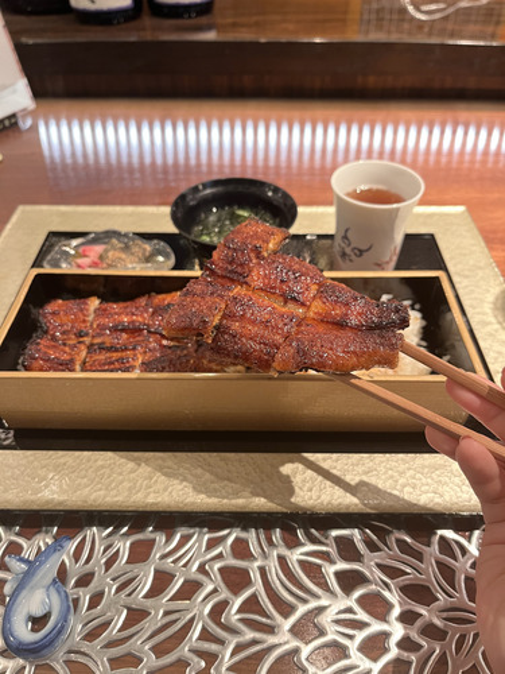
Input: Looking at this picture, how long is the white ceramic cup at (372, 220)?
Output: 9.2 centimeters
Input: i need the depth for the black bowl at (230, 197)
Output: 65.1 centimeters
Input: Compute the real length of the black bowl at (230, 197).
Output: 10.8 centimeters
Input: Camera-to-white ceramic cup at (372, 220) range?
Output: 57.6 centimeters
